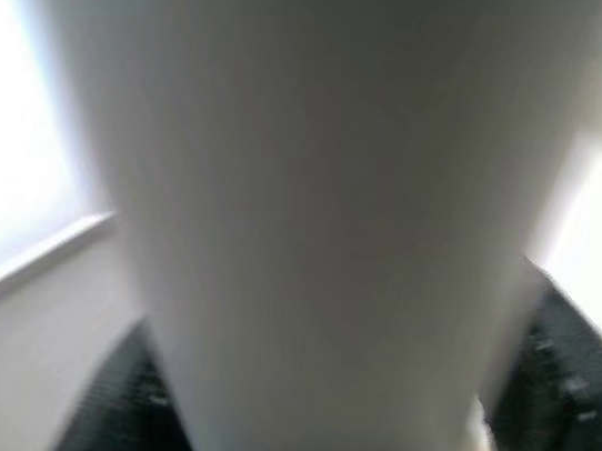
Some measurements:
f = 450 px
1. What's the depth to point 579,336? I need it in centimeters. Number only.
6.3
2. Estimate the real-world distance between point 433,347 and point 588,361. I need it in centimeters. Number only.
2.1
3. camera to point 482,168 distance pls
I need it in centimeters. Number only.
7.9
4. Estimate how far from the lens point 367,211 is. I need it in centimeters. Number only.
5.1
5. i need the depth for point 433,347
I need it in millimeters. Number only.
60
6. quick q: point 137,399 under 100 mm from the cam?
Yep
